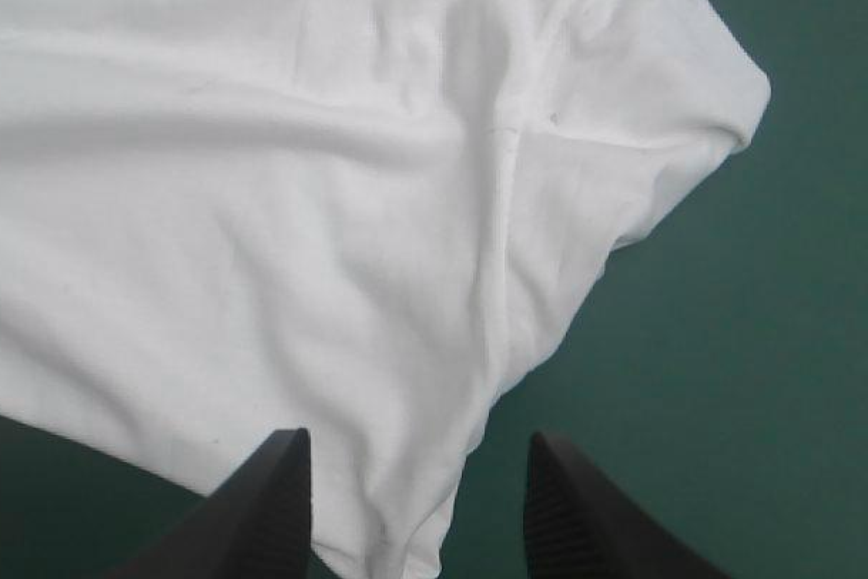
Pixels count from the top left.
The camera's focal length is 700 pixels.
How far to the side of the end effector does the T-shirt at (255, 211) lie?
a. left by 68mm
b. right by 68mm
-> a
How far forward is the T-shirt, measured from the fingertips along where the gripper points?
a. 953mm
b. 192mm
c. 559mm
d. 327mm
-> b
